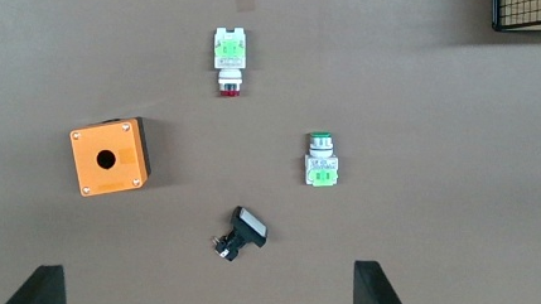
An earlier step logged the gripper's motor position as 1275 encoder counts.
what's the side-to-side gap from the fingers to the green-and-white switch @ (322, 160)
right: 10.6 centimeters
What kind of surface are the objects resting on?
They are resting on a plain, flat, grey-brown surface.
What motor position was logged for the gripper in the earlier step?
1275 encoder counts
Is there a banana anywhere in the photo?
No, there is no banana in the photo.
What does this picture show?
It shows an orange box with a round hole, two white and green parts with red and green ends, and a small black part, with dark gripper fingers at the bottom edge and part of a wire basket in the top right corner.
